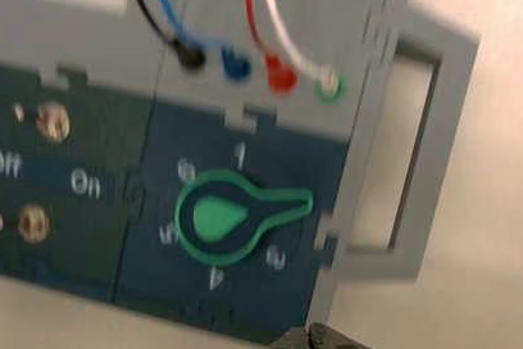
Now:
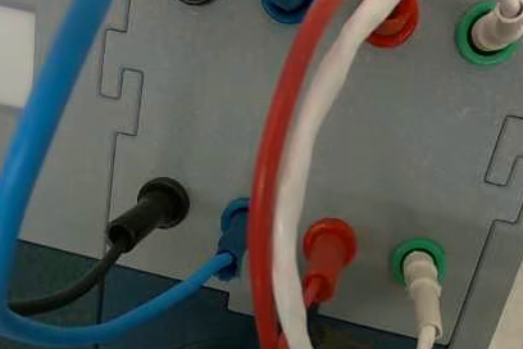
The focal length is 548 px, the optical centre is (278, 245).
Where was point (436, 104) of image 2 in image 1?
[335, 2]
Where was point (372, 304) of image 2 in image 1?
[306, 116]
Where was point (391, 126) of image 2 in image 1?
[314, 14]
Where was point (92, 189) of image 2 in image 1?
[152, 54]
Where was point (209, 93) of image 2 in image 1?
out of view
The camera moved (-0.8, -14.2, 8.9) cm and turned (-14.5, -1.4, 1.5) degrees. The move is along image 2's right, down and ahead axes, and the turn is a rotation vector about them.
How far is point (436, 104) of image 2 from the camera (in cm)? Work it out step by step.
In image 1: (335, 2)
Lens distortion: small
Corrected for the turn = (335, 2) rotated by (14.5, 1.4, -1.5) degrees = (350, -193)
Parallax in y = -193 − 104 = -297 px
Pixels from centre = -193 − 245 = -438 px
Depth = (focal length × move down − pixels from centre × move ahead) / parallax = (548 × (-14.2) − (-438) × 8.9) / (-297) = (-7781.6 − (-3898.2)) / (-297) = -3883.4 / (-297) = 13.1 cm
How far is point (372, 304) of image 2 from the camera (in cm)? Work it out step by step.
In image 1: (306, 116)
Lens distortion: small
Corrected for the turn = (306, 116) rotated by (14.5, 1.4, -1.5) degrees = (317, -45)
Parallax in y = -45 − 304 = -349 px
Pixels from centre = -45 − 245 = -290 px
Depth = (focal length × move down − pixels from centre × move ahead) / parallax = (548 × (-14.2) − (-290) × 8.9) / (-349) = (-7781.6 − (-2581)) / (-349) = -5200.6 / (-349) = 14.9 cm
